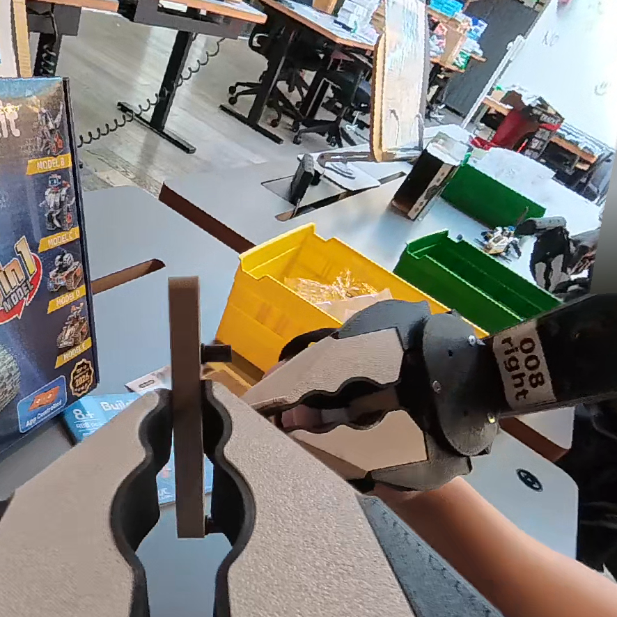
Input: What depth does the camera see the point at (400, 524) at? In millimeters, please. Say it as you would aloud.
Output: eighty-nine millimetres
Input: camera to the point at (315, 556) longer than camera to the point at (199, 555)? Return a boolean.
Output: false
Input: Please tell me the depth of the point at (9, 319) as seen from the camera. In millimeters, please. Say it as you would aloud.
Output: three hundred forty-two millimetres
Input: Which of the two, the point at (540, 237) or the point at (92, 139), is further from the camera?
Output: the point at (92, 139)
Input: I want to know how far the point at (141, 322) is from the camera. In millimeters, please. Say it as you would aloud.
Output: six hundred five millimetres
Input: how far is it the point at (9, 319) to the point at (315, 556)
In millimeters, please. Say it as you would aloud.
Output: three hundred twenty-nine millimetres
